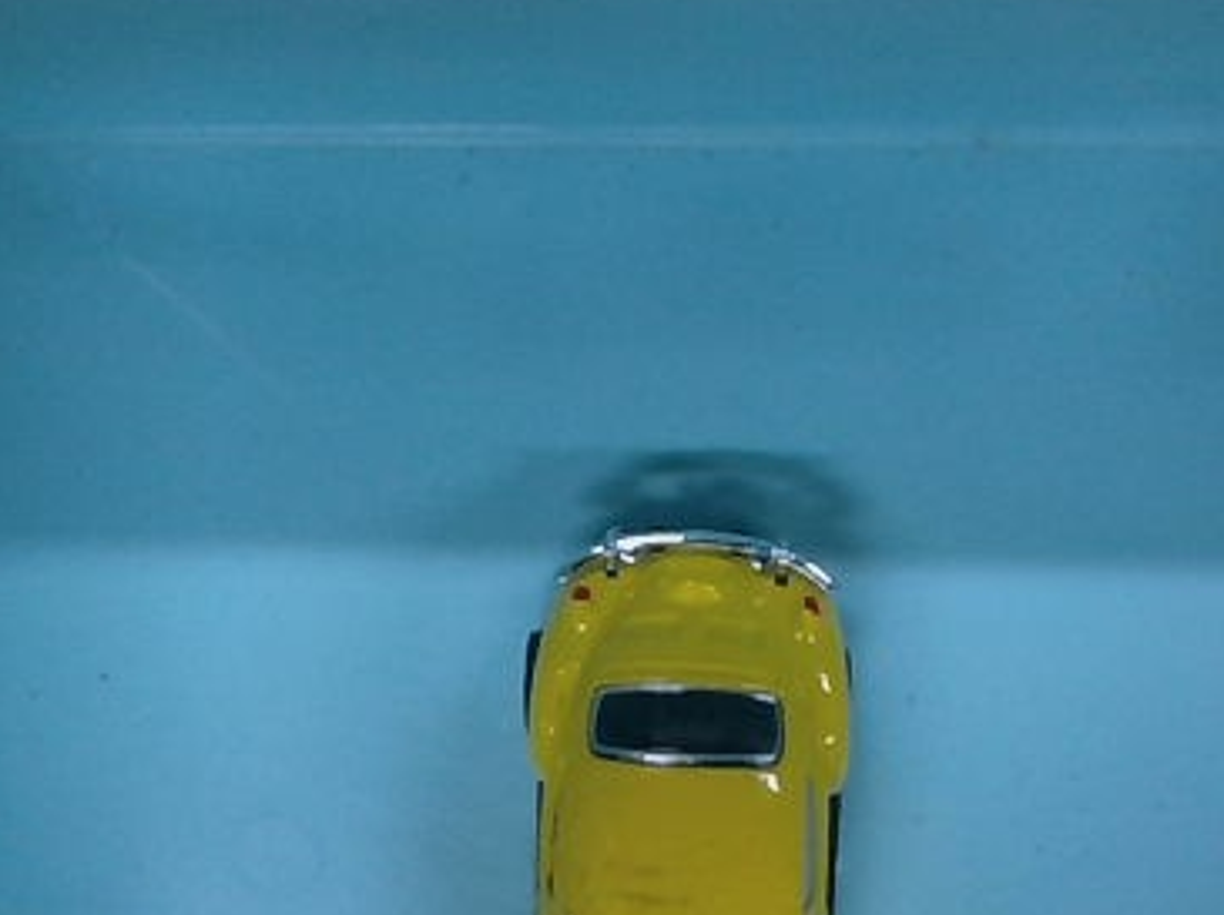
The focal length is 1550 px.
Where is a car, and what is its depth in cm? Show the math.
Location: (689, 658)
Edges: (538, 877), (833, 882)
Size in the image = √((833 − 538)² + (882 − 877)²) = 295 px
Real size ≈ 4.0 cm
Distance = focal length × real size ÷ size in the image = 1550 × 4.0 ÷ 295 = 21.0 cm
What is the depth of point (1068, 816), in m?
0.246
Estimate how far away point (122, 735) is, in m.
0.254
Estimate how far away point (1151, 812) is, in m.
0.245
